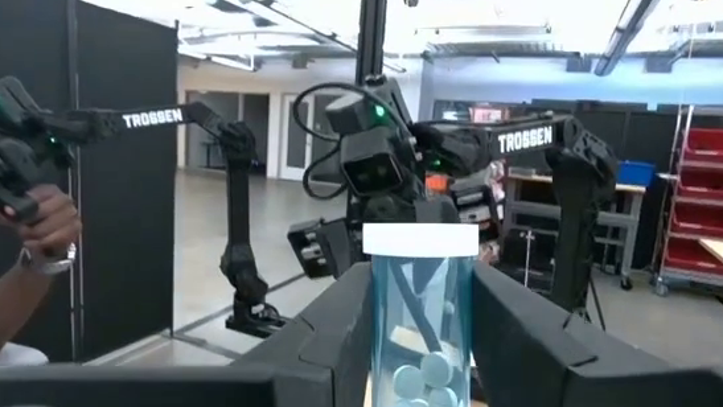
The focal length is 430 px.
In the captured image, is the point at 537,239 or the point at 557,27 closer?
the point at 537,239

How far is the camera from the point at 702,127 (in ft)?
11.921

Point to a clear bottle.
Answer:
(415,328)

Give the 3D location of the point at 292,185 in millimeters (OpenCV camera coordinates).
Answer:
(-920, -240, 5772)

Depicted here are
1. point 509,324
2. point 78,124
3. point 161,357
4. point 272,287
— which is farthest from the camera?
point 272,287

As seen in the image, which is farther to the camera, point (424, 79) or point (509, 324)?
point (424, 79)

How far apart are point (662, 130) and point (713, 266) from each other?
1243 millimetres

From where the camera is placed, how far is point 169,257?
7.923 feet

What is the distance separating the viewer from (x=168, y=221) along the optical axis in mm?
2369

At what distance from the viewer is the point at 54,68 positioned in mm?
1756

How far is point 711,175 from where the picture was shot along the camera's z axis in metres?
3.497

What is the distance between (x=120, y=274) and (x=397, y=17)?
3.870 metres

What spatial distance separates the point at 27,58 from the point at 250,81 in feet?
13.039

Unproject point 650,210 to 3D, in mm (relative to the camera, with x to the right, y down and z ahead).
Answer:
(2617, 66, 3743)

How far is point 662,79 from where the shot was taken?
4133mm

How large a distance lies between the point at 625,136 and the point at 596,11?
3.813 feet

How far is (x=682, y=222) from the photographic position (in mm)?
3566

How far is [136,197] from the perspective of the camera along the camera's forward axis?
7.161 ft
